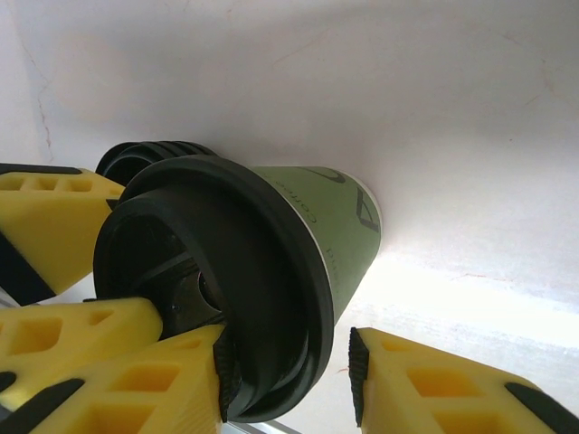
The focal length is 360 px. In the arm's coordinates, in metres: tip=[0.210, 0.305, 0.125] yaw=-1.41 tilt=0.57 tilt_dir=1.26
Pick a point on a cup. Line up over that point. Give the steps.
Cup: pixel (335, 225)
Going straight down, the gripper lands at: (292, 344)
Offset right in the image ~ -0.002 m
Offset up in the image ~ 0.025 m
Image right, in the arm's axes = (cos(yaw), sin(yaw)) = (cos(-1.41), sin(-1.41)) = (0.160, -0.987)
Image up, in the arm's axes = (-sin(yaw), cos(yaw)) = (0.987, 0.160)
Move = offset right * image right + offset up * image up = -0.002 * (0.160, -0.987) + 0.025 * (0.987, 0.160) = (0.024, 0.006) m
New position = tip + move = (0.210, 0.305) + (0.024, 0.006) = (0.234, 0.311) m
Length of the move = sqrt(0.024**2 + 0.006**2) = 0.025 m
Already lined up (within 0.02 m)? 0.025 >= 0.02, so no
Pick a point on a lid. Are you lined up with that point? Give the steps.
Lid: pixel (225, 254)
Going straight down, the gripper lands at: (292, 344)
Offset right in the image ~ -0.012 m
Offset up in the image ~ 0.026 m
Image right, in the arm's axes = (cos(yaw), sin(yaw)) = (cos(-1.41), sin(-1.41)) = (0.160, -0.987)
Image up, in the arm's axes = (-sin(yaw), cos(yaw)) = (0.987, 0.160)
Move = offset right * image right + offset up * image up = -0.012 * (0.160, -0.987) + 0.026 * (0.987, 0.160) = (0.024, 0.016) m
New position = tip + move = (0.210, 0.305) + (0.024, 0.016) = (0.234, 0.321) m
Length of the move = sqrt(0.024**2 + 0.016**2) = 0.029 m
Lined up (within 0.02 m)? 0.029 >= 0.02, so no
